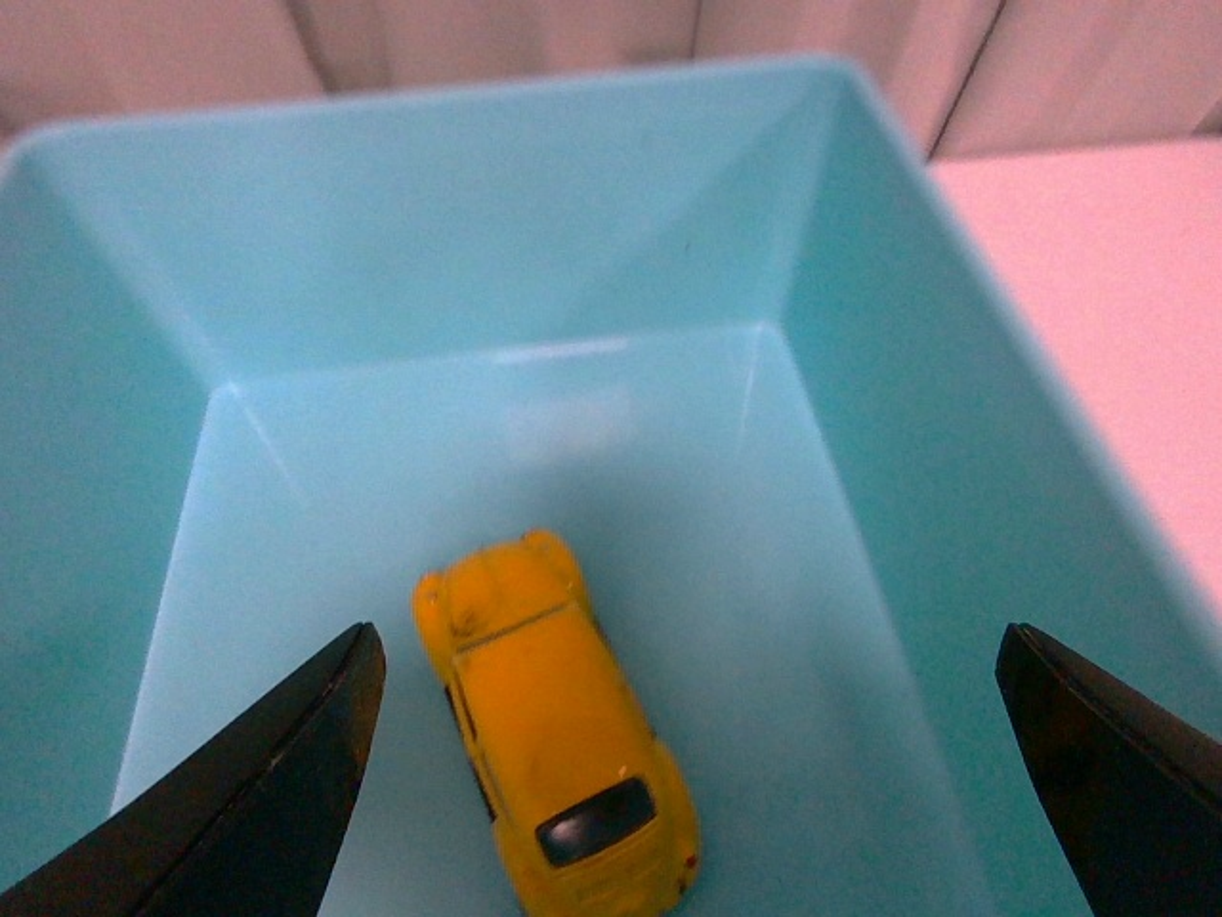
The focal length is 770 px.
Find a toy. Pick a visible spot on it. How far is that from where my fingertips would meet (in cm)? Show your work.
Where the fingertips would meet: at (677, 630), depth ≈ 10.2 cm
Toy: at (556, 726), depth ≈ 17.3 cm
Forward = object depth − fingertip depth = 17.3 − 10.2 = 7.1 cm
Right of the fingertips ≈ -2.1 cm
Down from the fingertips ≈ 3.7 cm
Straight-line distance = √(forward² + right² + down²) = √(7.1² + (-2.1)² + 3.7²) = 8.3 cm
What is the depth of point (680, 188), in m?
0.254
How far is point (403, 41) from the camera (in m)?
0.277
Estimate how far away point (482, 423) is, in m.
0.270
